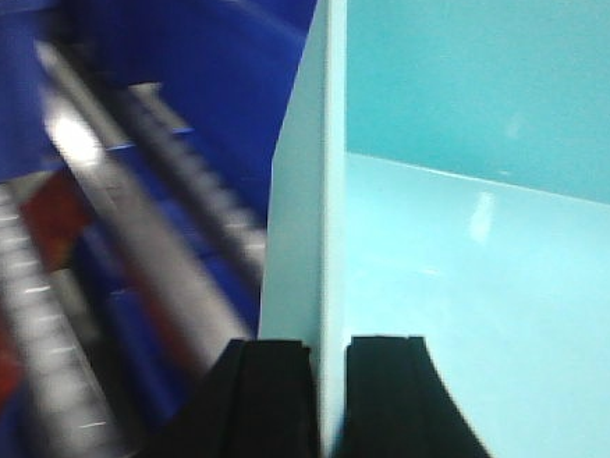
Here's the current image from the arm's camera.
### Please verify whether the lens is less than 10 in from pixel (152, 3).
no

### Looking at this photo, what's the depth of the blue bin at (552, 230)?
Estimated at 9.6 in.

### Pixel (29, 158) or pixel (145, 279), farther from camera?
Pixel (29, 158), by depth.

